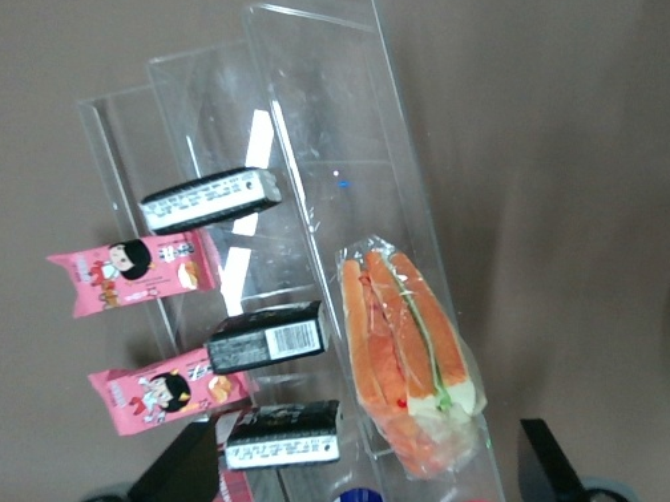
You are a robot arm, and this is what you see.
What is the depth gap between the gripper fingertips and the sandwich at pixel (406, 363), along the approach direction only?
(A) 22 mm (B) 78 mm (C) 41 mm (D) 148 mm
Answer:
B
